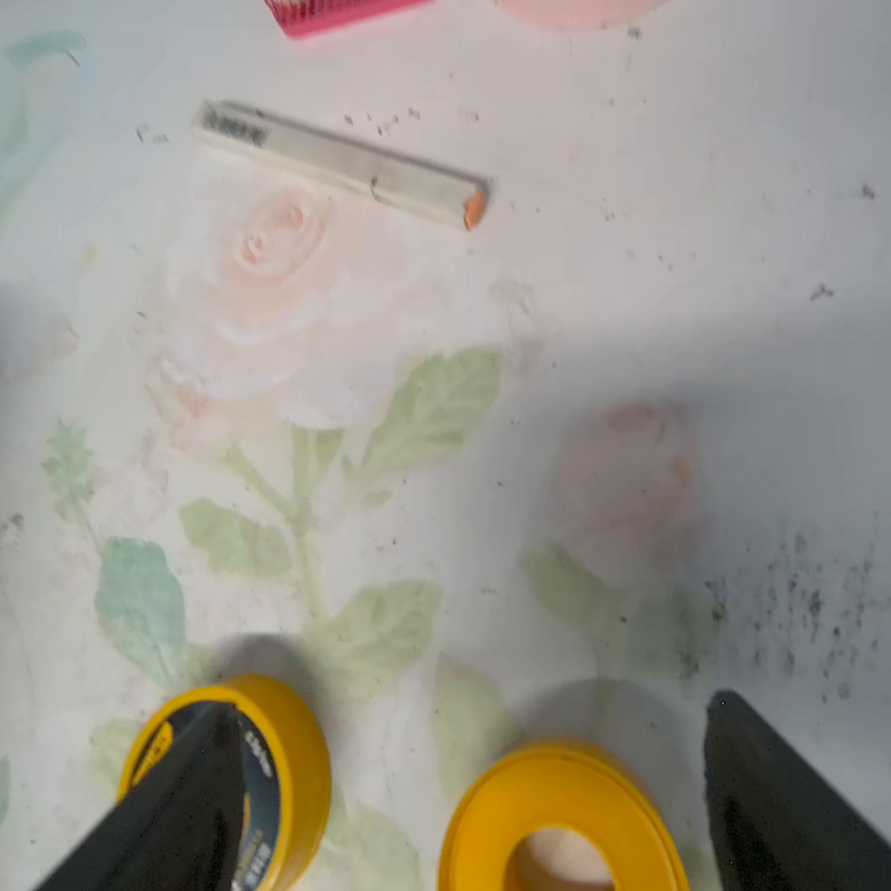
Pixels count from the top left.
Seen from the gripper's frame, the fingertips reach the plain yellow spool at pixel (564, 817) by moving 0.024 meters to the right, 0.058 meters down and 0.019 meters forward.
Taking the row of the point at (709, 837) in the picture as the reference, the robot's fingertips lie above it.
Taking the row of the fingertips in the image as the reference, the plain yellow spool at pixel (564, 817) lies below it.
